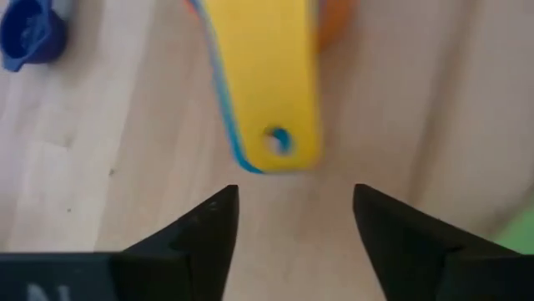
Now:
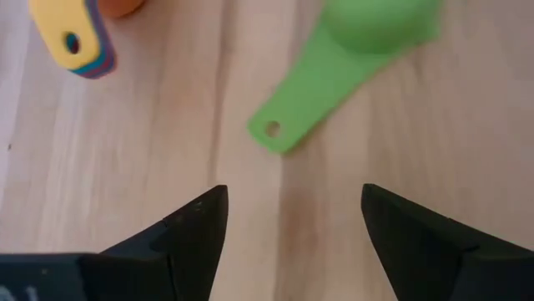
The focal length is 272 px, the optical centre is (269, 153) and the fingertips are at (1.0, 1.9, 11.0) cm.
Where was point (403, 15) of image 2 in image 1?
out of view
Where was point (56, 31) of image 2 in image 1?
[259, 125]
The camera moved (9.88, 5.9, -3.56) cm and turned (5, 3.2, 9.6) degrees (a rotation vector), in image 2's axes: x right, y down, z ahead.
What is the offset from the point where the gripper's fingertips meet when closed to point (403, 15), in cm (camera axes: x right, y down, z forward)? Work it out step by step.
In image 1: out of view, so can't triangulate
Estimated depth ~ 12.6 cm
Right of the camera = (x - centre x) * depth / focal length = (403 - 269) * 12.6 / 272 = 6.2 cm
Down from the camera = (y - centre y) * depth / focal length = (15 - 153) * 12.6 / 272 = -6.4 cm
Offset = (right, down, depth) - fingertips = (6.2, -6.4, 12.6) - (1.0, 1.9, 11.0) = (5.2, -8.3, 1.6) cm
Would the fingertips close on that exact spot? no
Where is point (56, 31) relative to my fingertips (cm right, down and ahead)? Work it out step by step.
In image 1: (259, 125)
Lens distortion: small
Without the rotation = (259, 125) rotated by (-5, -3.2, -9.6) degrees = (241, 152)
Parallax in x = 241 - 56 = 185 px
Pixels from centre = 241 - 269 = -28 px
Depth = (focal length * move right - pixels from centre * move ahead) / parallax = (272 * 9.88 - (-28) * (-3.56)) / 185 = (2687.36 - 99.68) / 185 = 2587.68 / 185 = 14.0 cm
Right of the camera ~ -11.1 cm
Down from the camera ~ -6.4 cm
Offset = (right, down, depth) - fingertips = (-11.1, -6.4, 14.0) - (1.0, 1.9, 11.0) = (-12.1, -8.3, 3.0) cm
Would the fingertips close on that exact spot? no
